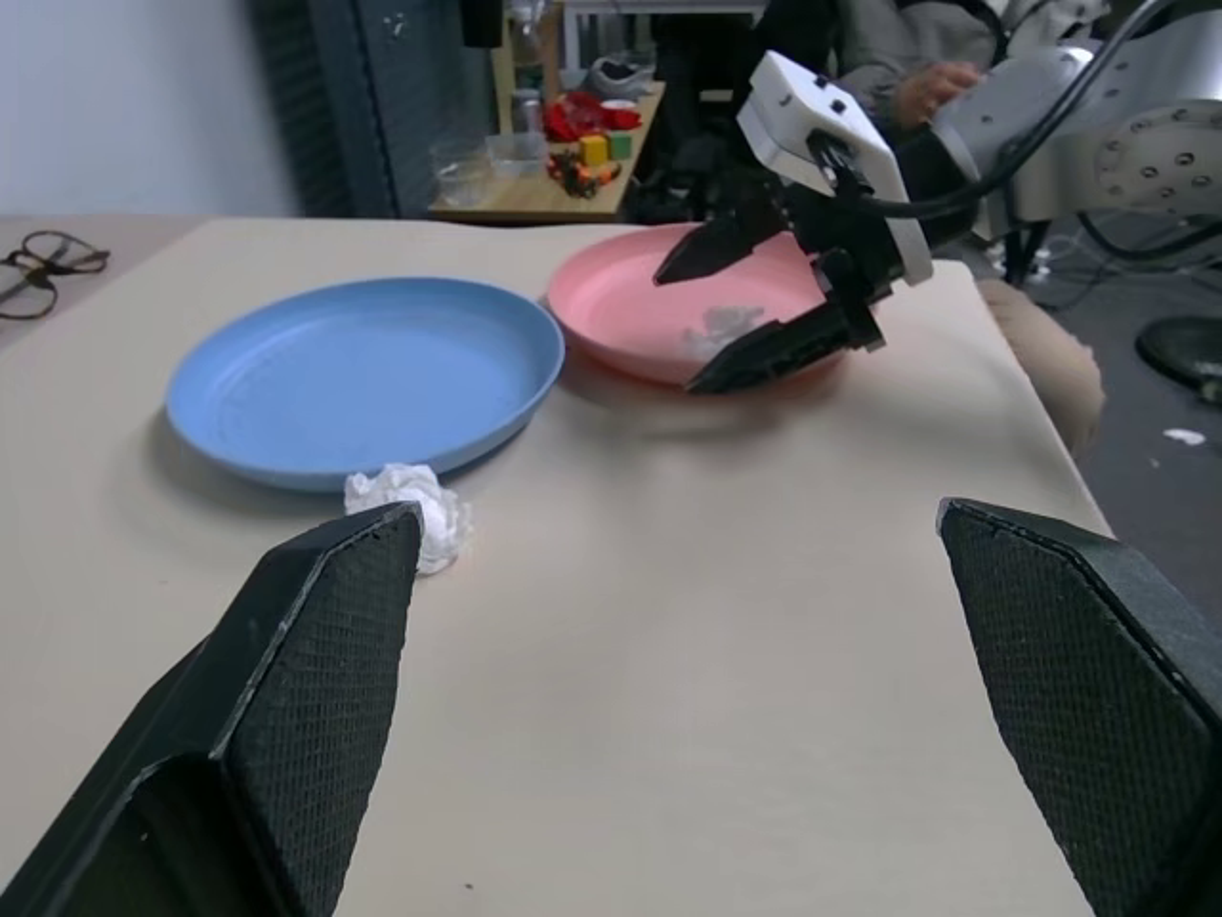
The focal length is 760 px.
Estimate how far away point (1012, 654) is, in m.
0.086
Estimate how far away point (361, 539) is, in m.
0.083
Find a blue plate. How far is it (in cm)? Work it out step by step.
Location: (333, 383)
Edge pixels: (168, 415), (562, 351)
Size in pixels = √((562 - 168)² + (415 - 351)²) = 399 px
Real size ≈ 19.0 cm
Distance from the camera = focal length × real size / size in pixels = 760 × 19.0 / 399 = 36.2 cm
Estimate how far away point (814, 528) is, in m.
0.309
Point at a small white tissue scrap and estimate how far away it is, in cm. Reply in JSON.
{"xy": [401, 482], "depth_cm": 29.8}
